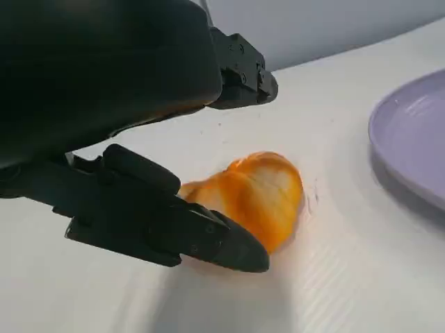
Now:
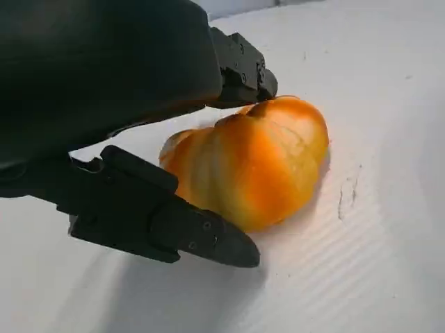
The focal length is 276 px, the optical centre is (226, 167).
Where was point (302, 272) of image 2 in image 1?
[307, 257]
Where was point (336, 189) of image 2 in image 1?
[316, 200]
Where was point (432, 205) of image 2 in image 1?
[379, 198]
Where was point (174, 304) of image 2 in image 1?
[215, 304]
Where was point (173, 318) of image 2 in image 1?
[217, 313]
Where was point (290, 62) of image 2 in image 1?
[258, 120]
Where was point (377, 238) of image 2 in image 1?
[351, 225]
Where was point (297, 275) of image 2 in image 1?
[304, 260]
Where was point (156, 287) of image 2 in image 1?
[196, 296]
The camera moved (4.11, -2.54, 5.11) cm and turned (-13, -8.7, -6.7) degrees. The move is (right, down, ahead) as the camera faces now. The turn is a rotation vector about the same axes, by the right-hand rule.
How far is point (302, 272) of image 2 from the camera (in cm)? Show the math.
Same point in image 1: (307, 257)
Lens distortion: small
Without the rotation = (307, 257) rotated by (13, 8.7, 6.7) degrees = (342, 206)
Parallax in y = 206 − 272 = -66 px
Pixels from centre = 206 − 167 = 39 px
Depth = (focal length × move down − pixels from centre × move ahead) / parallax = (276 × (-2.54) − 39 × 5.11) / (-66) = (-701.04 − 199.29) / (-66) = -900.33 / (-66) = 13.6 cm
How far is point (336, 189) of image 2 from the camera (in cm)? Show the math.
Same point in image 1: (316, 200)
Lens distortion: small
Without the rotation = (316, 200) rotated by (13, 8.7, 6.7) degrees = (363, 151)
Parallax in y = 151 − 189 = -38 px
Pixels from centre = 151 − 167 = -16 px
Depth = (focal length × move down − pixels from centre × move ahead) / parallax = (276 × (-2.54) − (-16) × 5.11) / (-38) = (-701.04 − (-81.76)) / (-38) = -619.28 / (-38) = 16.3 cm
